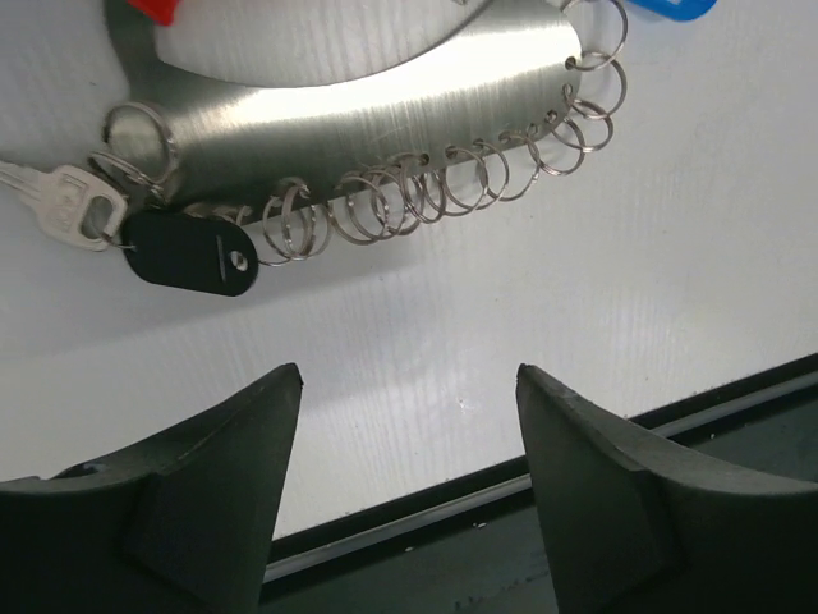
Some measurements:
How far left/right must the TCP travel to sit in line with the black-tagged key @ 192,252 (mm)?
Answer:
Left 63 mm.
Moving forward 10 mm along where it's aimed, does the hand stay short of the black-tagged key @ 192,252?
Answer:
Yes.
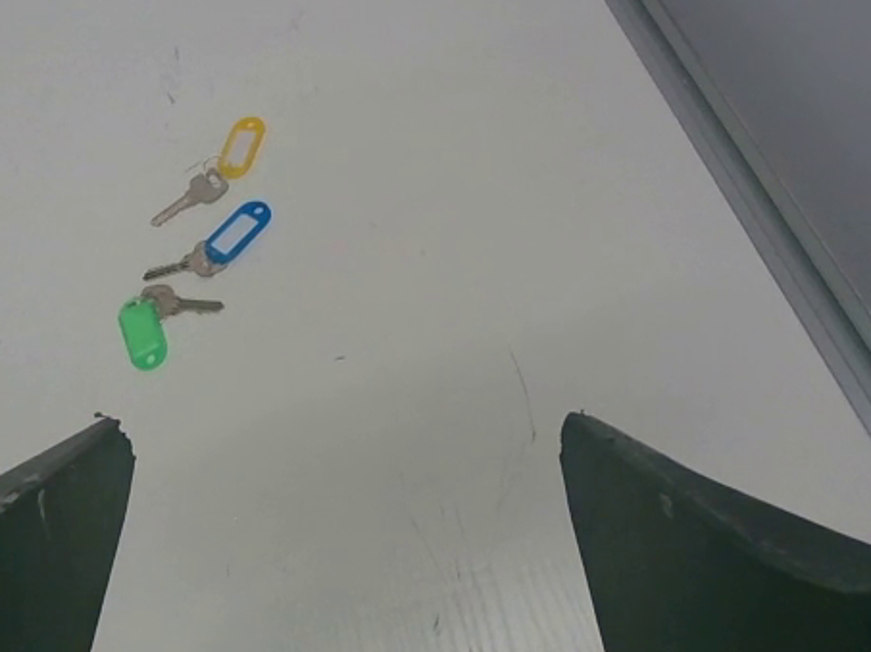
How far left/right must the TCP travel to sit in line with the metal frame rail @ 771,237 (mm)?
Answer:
Right 229 mm.
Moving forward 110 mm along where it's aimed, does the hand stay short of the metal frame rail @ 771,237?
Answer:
Yes.
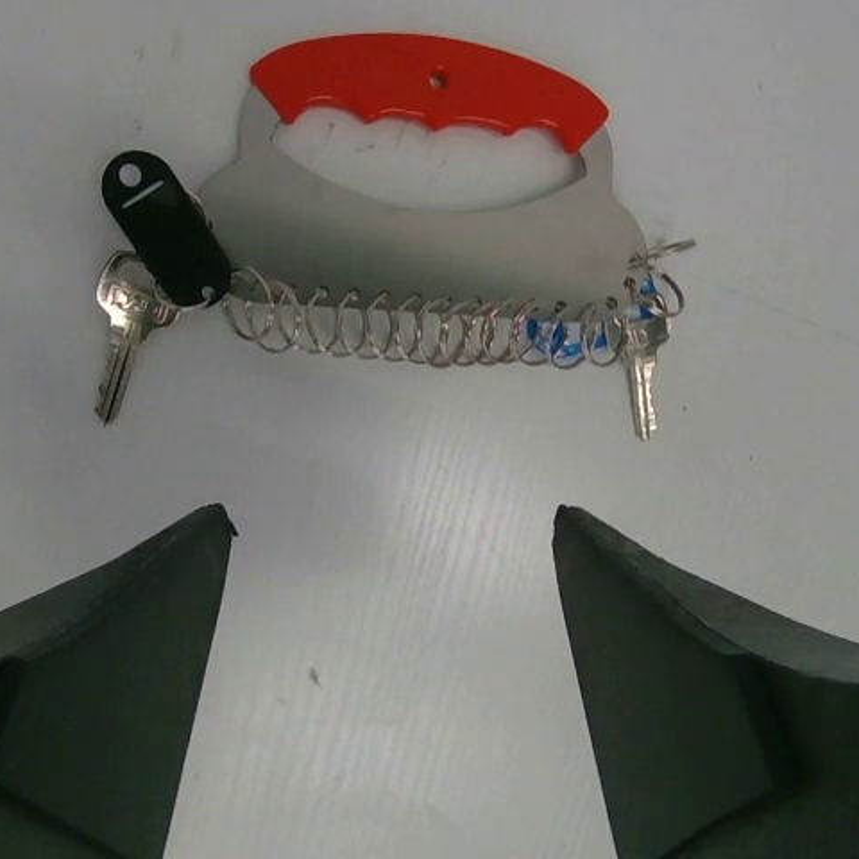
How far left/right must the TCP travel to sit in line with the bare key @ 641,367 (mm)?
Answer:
Right 90 mm.
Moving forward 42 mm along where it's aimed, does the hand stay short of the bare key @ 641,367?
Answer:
Yes.
